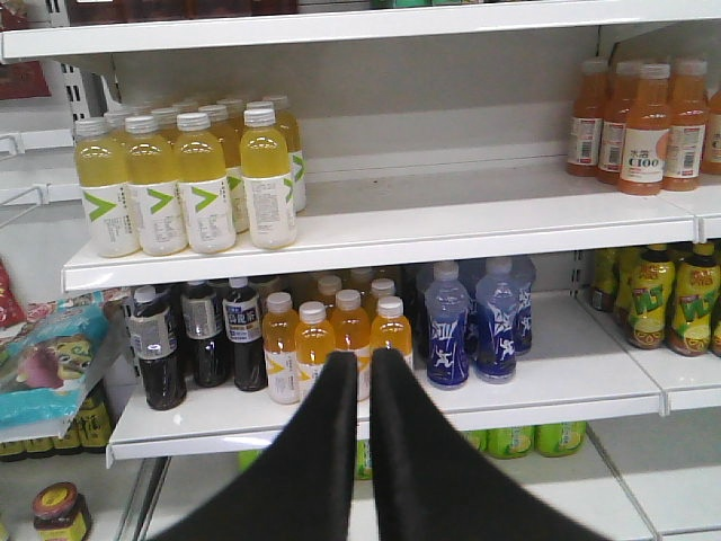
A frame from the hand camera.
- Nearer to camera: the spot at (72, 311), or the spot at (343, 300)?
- Going with the spot at (343, 300).
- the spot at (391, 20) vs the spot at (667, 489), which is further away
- The spot at (667, 489), I'd say.
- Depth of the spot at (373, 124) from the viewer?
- Roughly 102.5cm from the viewpoint.
